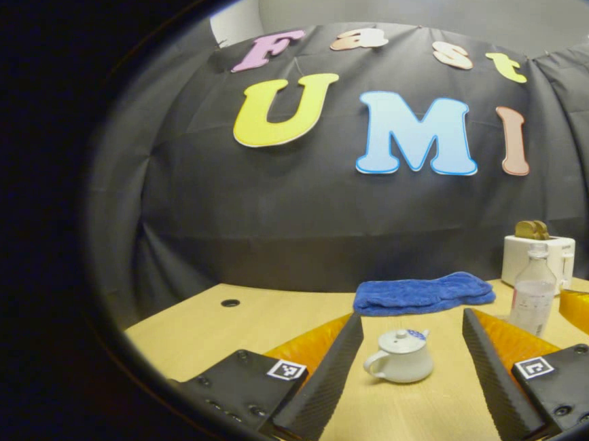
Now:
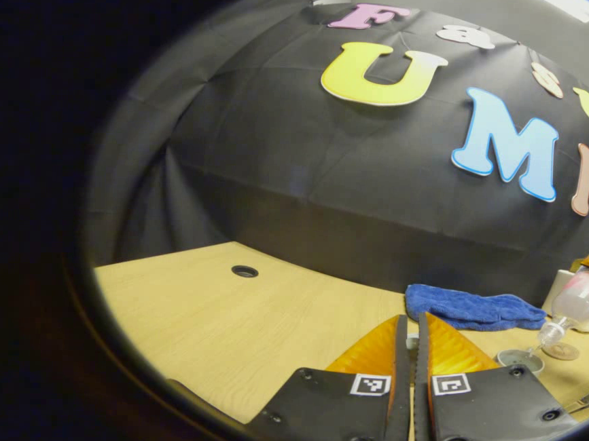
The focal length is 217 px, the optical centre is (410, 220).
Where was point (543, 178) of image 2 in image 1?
[458, 154]
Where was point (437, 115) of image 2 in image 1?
[339, 131]
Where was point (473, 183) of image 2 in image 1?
[385, 182]
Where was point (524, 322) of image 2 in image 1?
[467, 299]
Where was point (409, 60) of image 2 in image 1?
[302, 87]
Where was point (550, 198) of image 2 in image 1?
[471, 171]
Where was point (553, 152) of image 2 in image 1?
[464, 126]
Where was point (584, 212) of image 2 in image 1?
[523, 170]
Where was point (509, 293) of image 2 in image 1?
[459, 270]
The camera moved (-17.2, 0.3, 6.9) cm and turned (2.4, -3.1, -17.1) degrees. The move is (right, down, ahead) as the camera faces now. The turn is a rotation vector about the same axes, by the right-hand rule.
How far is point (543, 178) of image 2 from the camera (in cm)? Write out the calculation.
Match in image 1: (458, 154)
Lens distortion: too large to triangulate
Estimated depth ≈ 59.8 cm
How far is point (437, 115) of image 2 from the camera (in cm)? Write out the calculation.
Match in image 1: (339, 131)
Lens distortion: too large to triangulate
Estimated depth ≈ 53.2 cm
